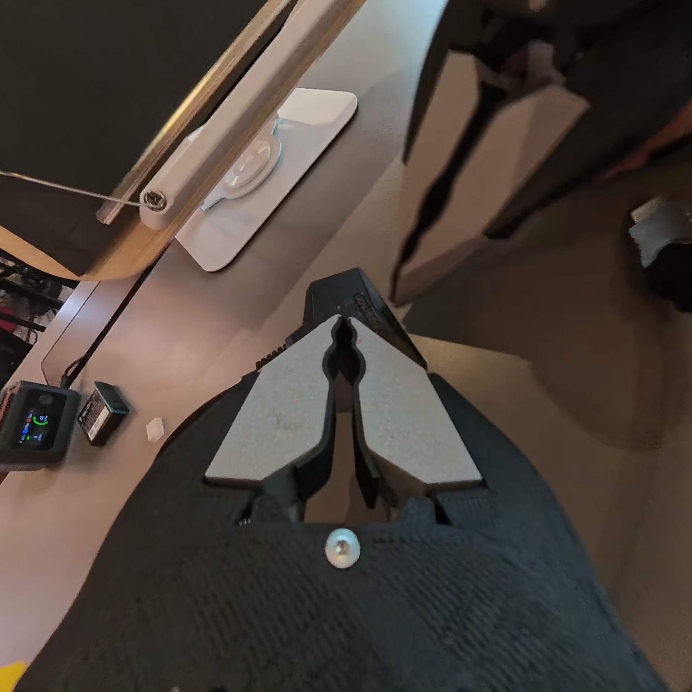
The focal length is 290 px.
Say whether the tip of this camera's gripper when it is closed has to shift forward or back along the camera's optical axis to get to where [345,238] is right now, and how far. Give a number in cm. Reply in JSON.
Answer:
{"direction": "forward", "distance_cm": 7.0}

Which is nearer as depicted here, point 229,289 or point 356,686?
point 356,686

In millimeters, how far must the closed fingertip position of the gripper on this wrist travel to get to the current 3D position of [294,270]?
104

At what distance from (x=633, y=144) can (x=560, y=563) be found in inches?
4.12

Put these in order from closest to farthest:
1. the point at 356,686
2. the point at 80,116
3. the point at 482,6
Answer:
1. the point at 356,686
2. the point at 482,6
3. the point at 80,116

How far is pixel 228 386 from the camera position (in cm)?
22.2

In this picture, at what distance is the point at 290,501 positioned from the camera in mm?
71

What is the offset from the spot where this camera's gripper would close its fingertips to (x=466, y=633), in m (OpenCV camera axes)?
(0.017, 0.055, -0.112)

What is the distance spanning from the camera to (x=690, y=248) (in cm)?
11.1

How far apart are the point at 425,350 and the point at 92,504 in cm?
29.7

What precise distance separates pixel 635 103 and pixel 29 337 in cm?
367.2

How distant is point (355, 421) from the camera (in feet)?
0.263

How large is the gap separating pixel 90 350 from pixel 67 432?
107mm

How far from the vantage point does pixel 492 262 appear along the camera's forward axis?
0.538 feet

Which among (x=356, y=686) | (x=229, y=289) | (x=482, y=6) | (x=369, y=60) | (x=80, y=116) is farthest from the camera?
(x=369, y=60)

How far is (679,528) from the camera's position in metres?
0.100

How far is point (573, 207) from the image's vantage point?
0.155m

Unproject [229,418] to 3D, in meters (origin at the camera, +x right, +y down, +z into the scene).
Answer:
(-0.032, 0.020, 0.079)

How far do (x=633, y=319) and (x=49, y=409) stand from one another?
0.451 metres

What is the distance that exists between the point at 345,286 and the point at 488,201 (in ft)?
0.294

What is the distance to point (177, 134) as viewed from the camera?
17.7cm

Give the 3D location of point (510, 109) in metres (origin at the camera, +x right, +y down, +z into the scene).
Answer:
(0.053, -0.077, 0.094)

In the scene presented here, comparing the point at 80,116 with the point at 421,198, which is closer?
the point at 421,198

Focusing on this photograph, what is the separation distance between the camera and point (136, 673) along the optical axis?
0.038m

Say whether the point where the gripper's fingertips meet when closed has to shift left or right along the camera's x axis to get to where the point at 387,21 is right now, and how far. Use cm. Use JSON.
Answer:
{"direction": "right", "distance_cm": 4.5}

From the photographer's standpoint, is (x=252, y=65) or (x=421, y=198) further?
(x=252, y=65)

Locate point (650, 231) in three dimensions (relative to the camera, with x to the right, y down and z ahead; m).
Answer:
(0.133, -0.050, 0.127)
